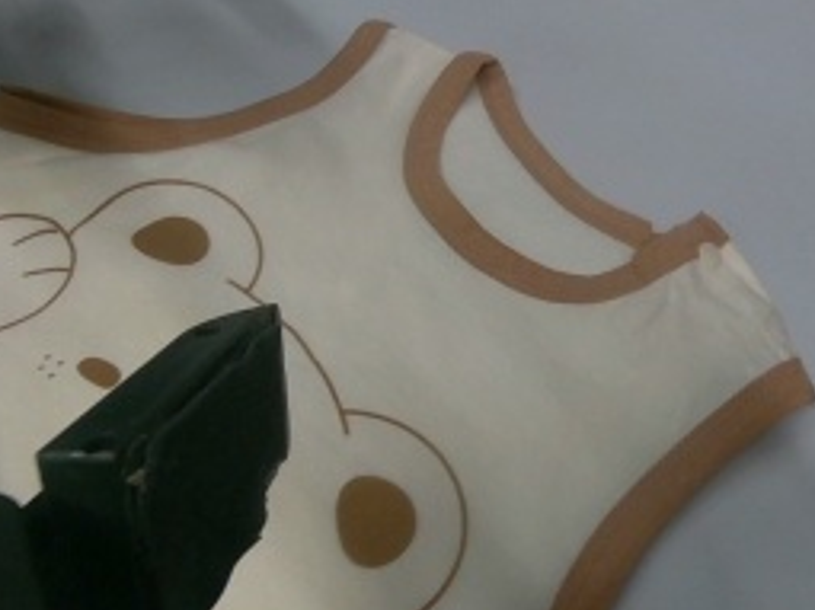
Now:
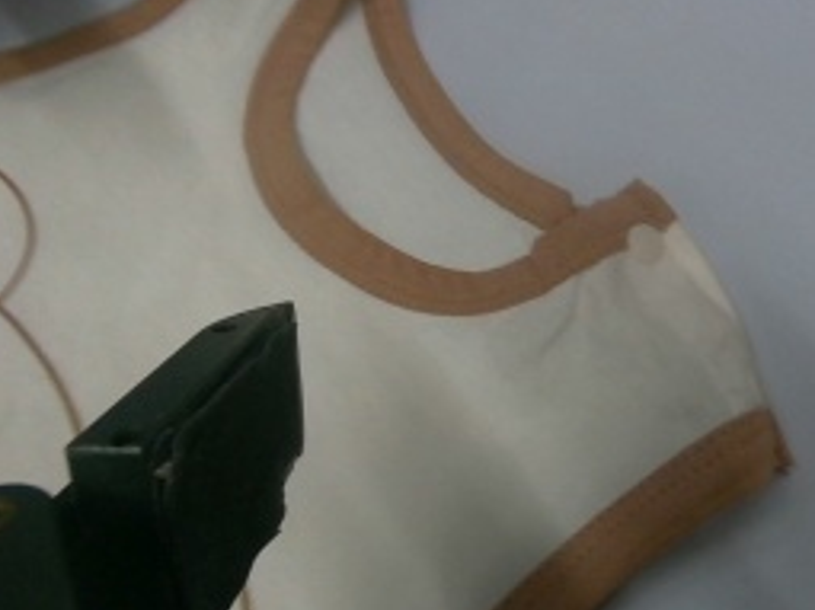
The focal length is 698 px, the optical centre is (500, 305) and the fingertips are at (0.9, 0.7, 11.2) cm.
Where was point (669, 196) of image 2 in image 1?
[723, 223]
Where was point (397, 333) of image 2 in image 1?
[539, 318]
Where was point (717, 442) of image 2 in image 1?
[764, 382]
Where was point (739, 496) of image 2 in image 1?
[783, 415]
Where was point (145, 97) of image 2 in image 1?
[328, 150]
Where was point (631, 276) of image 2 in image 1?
[703, 276]
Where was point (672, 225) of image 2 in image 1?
[726, 243]
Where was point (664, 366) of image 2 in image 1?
[732, 332]
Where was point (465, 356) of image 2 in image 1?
[589, 331]
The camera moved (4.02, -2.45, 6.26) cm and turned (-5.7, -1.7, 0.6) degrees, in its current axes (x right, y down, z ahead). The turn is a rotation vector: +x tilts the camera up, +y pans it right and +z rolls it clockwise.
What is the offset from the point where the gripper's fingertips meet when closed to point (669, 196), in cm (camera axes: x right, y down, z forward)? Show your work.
In image 1: (723, 223)
Lens distortion: small
Without the rotation = (723, 223) rotated by (5.7, 1.7, -0.6) degrees = (749, 148)
Parallax in x = 749 − 669 = 80 px
Pixels from centre = 749 − 500 = 249 px
Depth = (focal length × move right − pixels from centre × move ahead) ÷ parallax = (698 × 4.02 − 249 × 6.26) ÷ 80 = (2805.96 − 1558.74) ÷ 80 = 1247.22 ÷ 80 = 15.6 cm
Right of the camera = (x − centre x) × depth ÷ focal length = (669 − 500) × 15.6 ÷ 698 = 3.8 cm
Down from the camera = (y − centre y) × depth ÷ focal length = (196 − 305) × 15.6 ÷ 698 = -2.4 cm
From the fingertips = (right, down, depth) − fingertips = (3.8, -2.4, 15.6) − (0.9, 0.7, 11.2) = (2.9, -3.1, 4.4) cm
If I closed now, would that point be between the fingertips? no
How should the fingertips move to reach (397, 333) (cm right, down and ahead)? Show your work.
In image 1: (539, 318)
Lens distortion: small
Without the rotation = (539, 318) rotated by (5.7, 1.7, -0.6) degrees = (560, 248)
Parallax in x = 560 − 397 = 163 px
Pixels from centre = 560 − 500 = 60 px
Depth = (focal length × move right − pixels from centre × move ahead) ÷ parallax = (698 × 4.02 − 60 × 6.26) ÷ 163 = (2805.96 − 375.6) ÷ 163 = 2430.36 ÷ 163 = 14.9 cm
Right of the camera = (x − centre x) × depth ÷ focal length = (397 − 500) × 14.9 ÷ 698 = -2.2 cm
Down from the camera = (y − centre y) × depth ÷ focal length = (333 − 305) × 14.9 ÷ 698 = 0.6 cm
From the fingertips = (right, down, depth) − fingertips = (-2.2, 0.6, 14.9) − (0.9, 0.7, 11.2) = (-3.1, -0.1, 3.7) cm
If I closed now, would that point be between the fingertips? no
